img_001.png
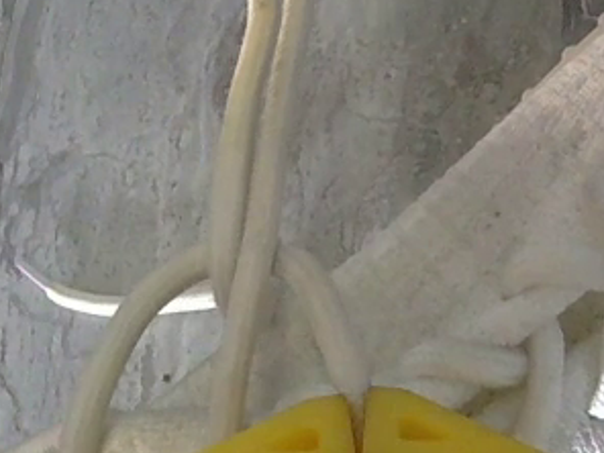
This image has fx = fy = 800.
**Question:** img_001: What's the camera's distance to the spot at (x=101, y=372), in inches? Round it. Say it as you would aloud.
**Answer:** four inches

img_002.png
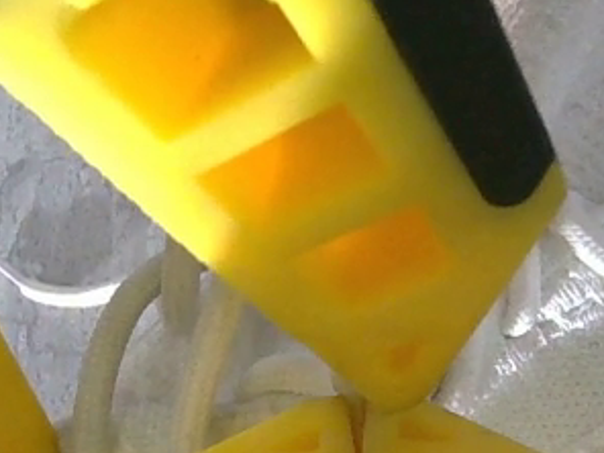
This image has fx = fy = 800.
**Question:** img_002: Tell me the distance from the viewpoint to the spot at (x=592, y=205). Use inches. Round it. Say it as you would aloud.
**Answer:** four inches

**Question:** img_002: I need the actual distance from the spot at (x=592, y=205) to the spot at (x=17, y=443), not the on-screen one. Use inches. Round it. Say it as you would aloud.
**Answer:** three inches

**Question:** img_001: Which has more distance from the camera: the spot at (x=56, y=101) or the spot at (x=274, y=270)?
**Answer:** the spot at (x=56, y=101)

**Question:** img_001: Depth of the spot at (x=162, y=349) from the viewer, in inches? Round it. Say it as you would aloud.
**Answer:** eight inches

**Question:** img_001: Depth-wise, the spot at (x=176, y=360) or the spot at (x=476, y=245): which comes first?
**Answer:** the spot at (x=476, y=245)

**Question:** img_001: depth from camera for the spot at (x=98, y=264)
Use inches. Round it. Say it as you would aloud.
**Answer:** nine inches

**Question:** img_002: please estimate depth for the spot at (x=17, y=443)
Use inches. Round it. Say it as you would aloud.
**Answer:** four inches

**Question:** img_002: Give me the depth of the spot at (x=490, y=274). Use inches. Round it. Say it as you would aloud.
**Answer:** three inches

